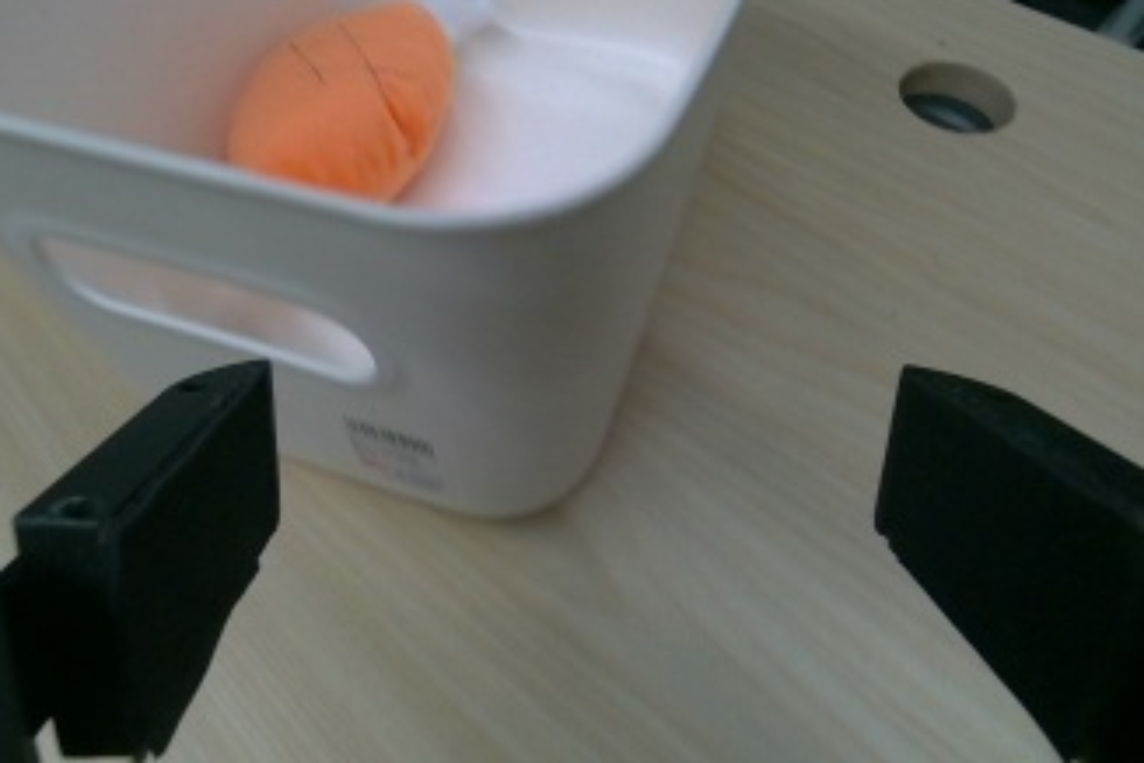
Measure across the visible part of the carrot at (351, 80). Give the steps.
Physical size: about 7.2 cm
Opposite edges: (271, 51), (449, 116)
Size in the image = sqrt((449 - 271)^2 + (116 - 51)^2) = 189 px
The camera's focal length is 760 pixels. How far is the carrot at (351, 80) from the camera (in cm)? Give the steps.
Distance = focal length * physical size / size in the image = 760 * 7.2 / 189 = 29.0 cm
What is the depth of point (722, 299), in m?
0.28
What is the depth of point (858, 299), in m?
0.28
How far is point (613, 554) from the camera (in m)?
0.23
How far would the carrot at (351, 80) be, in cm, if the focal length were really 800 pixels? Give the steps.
Distance = focal length * physical size / size in the image = 800 * 7.2 / 189 = 30.5 cm
